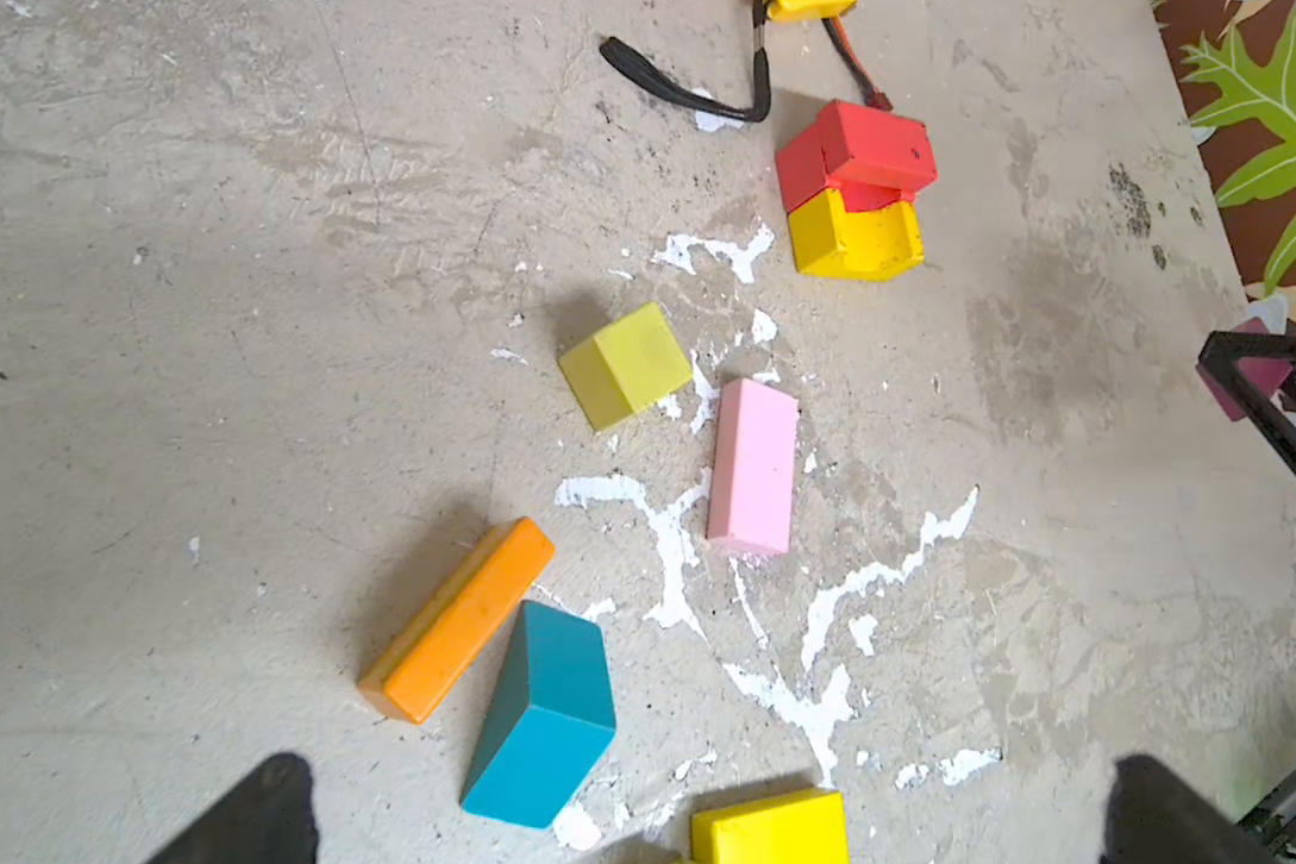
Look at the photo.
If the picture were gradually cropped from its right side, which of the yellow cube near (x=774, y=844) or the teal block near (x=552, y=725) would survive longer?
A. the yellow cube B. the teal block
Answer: B. the teal block
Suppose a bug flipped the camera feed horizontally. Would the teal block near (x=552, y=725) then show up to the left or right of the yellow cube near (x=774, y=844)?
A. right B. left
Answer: A. right
